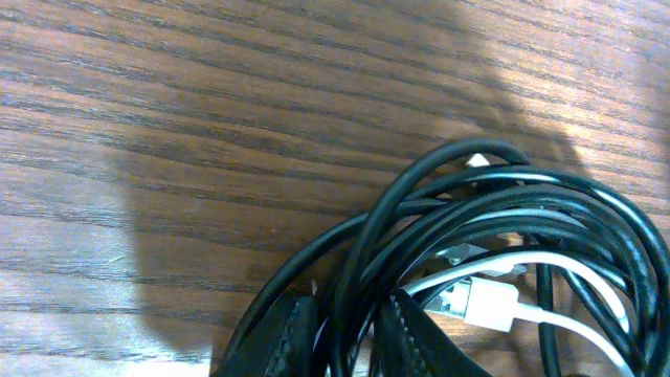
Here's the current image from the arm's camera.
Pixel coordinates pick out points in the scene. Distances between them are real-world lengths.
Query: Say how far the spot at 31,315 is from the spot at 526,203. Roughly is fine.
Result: Around 13 centimetres.
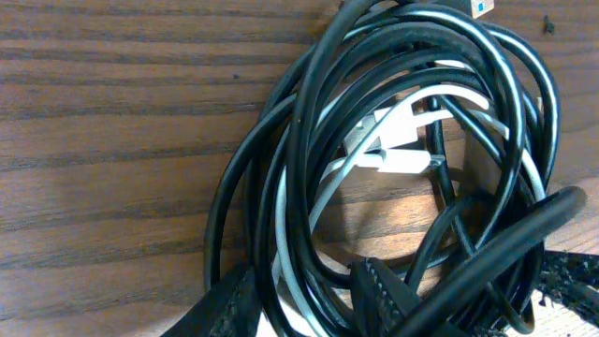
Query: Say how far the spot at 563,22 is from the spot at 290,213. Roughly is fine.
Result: Around 16 centimetres.
